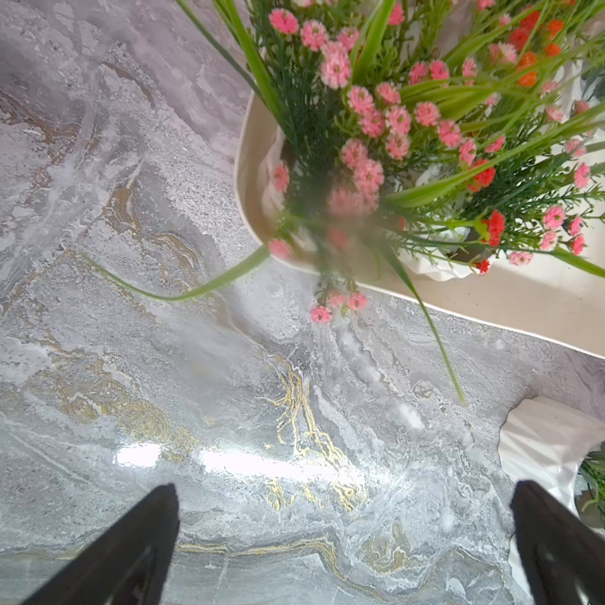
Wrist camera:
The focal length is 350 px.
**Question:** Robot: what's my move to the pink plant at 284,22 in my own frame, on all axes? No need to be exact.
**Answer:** left: 1 inch, up: 5 inches, forward: 3 inches

